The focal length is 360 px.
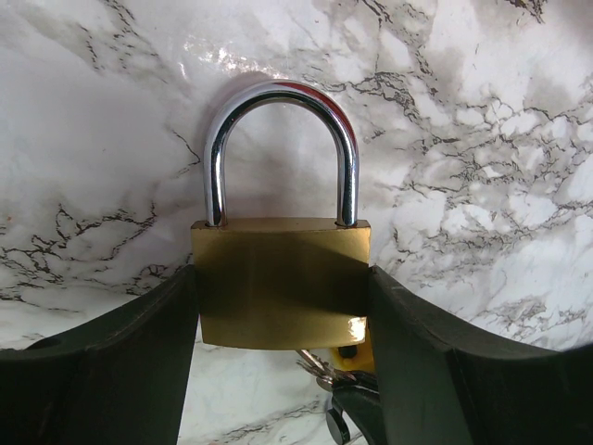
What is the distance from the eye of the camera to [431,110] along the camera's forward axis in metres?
0.18

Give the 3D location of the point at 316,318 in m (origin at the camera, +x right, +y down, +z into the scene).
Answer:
(0.007, 0.035, 0.140)

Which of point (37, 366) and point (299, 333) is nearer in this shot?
point (37, 366)

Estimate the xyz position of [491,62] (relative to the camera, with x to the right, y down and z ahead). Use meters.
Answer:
(0.099, -0.084, 0.184)

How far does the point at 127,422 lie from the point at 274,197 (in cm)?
9.8

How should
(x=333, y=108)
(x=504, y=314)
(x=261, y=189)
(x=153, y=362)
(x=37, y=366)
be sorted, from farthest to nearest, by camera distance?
(x=504, y=314) > (x=261, y=189) > (x=333, y=108) > (x=153, y=362) > (x=37, y=366)

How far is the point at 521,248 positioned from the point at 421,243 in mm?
126

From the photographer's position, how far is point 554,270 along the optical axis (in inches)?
13.63

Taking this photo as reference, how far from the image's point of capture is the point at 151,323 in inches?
3.66

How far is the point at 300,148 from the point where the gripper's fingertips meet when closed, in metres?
0.05

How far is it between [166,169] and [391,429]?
111 millimetres

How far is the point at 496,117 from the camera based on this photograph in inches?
8.05

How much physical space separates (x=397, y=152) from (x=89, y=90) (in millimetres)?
132

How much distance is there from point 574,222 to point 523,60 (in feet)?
0.65

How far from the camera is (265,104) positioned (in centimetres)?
12.6

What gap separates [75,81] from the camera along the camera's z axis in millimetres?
105

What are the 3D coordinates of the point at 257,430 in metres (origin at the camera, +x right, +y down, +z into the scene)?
(-0.026, 0.126, 0.223)

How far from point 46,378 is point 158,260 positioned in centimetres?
8.9

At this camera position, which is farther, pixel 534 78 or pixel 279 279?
pixel 534 78

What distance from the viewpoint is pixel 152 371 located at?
0.09 meters

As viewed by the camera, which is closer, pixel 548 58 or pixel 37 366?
pixel 37 366

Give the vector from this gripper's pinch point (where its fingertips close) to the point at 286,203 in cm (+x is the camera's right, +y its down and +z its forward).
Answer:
(0.1, -2.9, 1.1)

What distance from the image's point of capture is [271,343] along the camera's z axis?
142 millimetres

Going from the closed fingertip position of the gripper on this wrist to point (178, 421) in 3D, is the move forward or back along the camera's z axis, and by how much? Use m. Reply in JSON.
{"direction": "back", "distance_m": 0.035}

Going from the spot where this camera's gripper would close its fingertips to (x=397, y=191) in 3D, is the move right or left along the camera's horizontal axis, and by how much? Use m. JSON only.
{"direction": "right", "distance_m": 0.058}

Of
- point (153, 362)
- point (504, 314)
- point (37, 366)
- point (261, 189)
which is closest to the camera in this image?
point (37, 366)

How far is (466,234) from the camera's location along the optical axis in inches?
9.51
